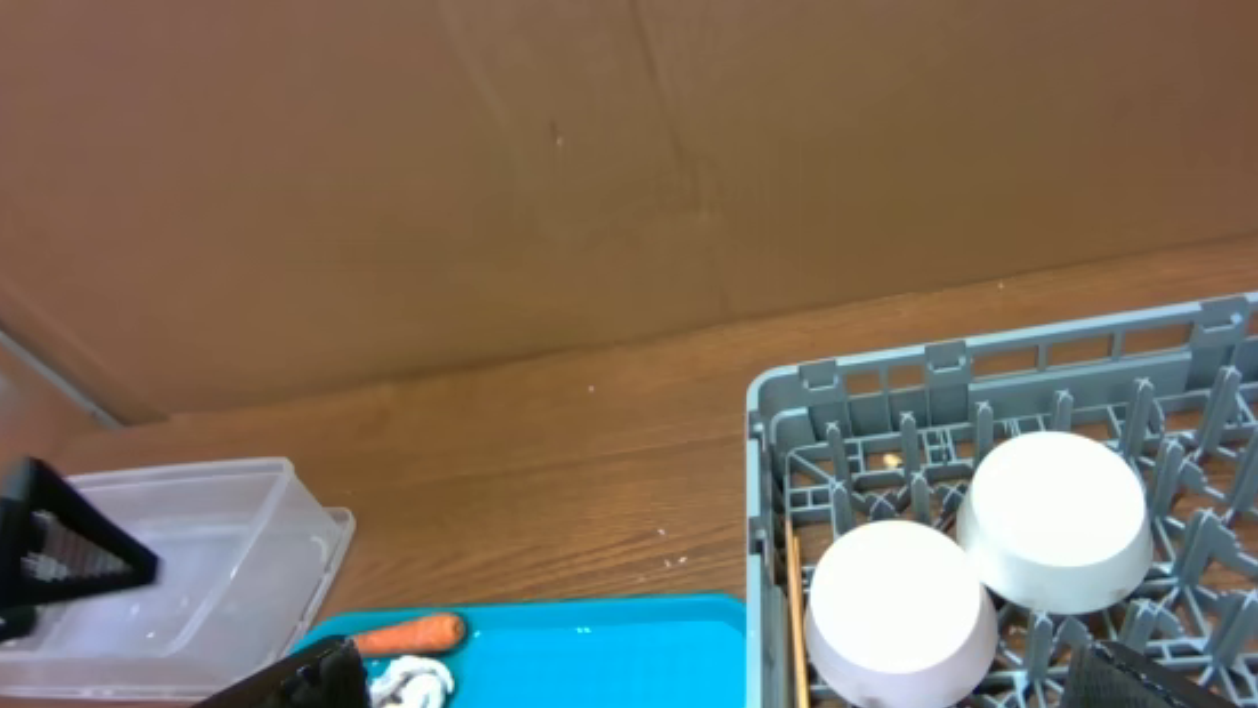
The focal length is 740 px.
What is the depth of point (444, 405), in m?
0.82
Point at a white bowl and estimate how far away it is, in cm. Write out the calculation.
Position in the image: (898, 615)
Opposite edges: (807, 618), (994, 618)
Size in the image = 994 - 807 = 187 px
Physical size ~ 10.7 cm
Depth = focal length * physical size / size in the image = 740 * 10.7 / 187 = 42.3 cm
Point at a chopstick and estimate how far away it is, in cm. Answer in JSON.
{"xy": [793, 540], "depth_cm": 56.1}
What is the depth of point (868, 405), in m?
0.59
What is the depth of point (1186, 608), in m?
0.47
